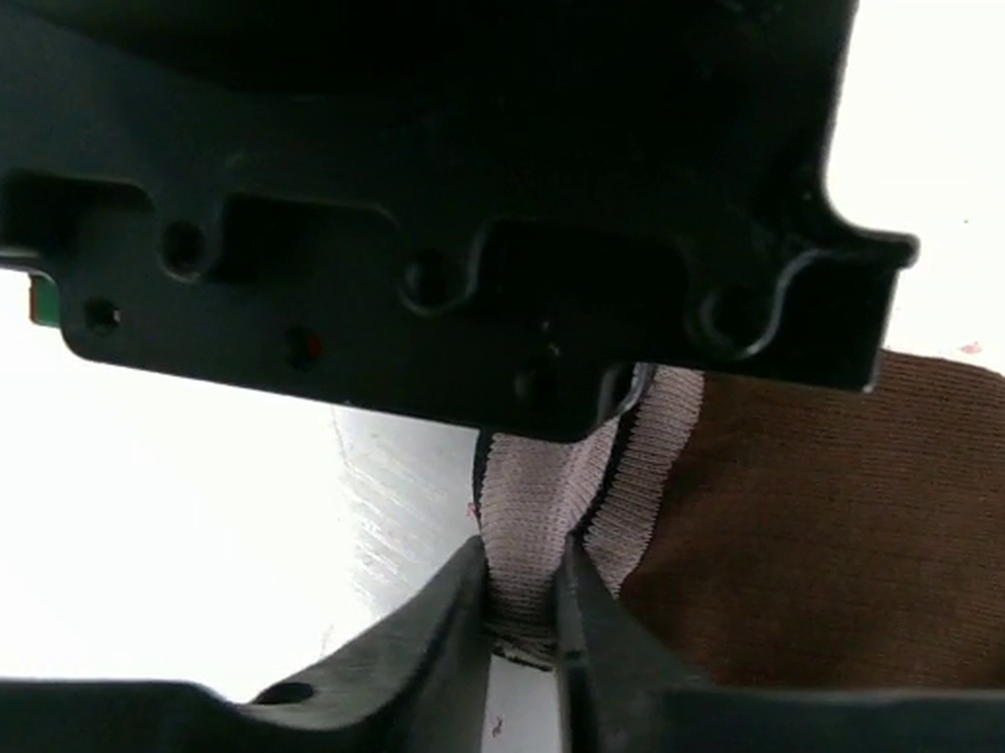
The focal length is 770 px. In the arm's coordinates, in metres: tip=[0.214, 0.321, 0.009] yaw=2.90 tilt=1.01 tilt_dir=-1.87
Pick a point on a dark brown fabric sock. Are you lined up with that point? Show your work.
Dark brown fabric sock: at (947, 528)
Going straight down, the gripper lands at: (524, 556)
Gap right in the picture ≈ 0.088 m
Gap up in the picture ≈ 0.005 m
Picture right, in the arm's axes = (cos(yaw), sin(yaw)) = (cos(2.90), sin(2.90)) = (-0.971, 0.239)
Picture up, in the arm's axes = (-sin(yaw), cos(yaw)) = (-0.239, -0.971)
Move = gap right × picture right + gap up × picture up = 0.088 × (-0.971, 0.239) + 0.005 × (-0.239, -0.971) = (-0.087, 0.016) m
New position = tip + move = (0.214, 0.321) + (-0.087, 0.016) = (0.127, 0.337) m
Length of the move = √((-0.087)² + 0.016²) = 0.088 m
Lined up (within 0.02 m)? 0.088 ≥ 0.02, so no
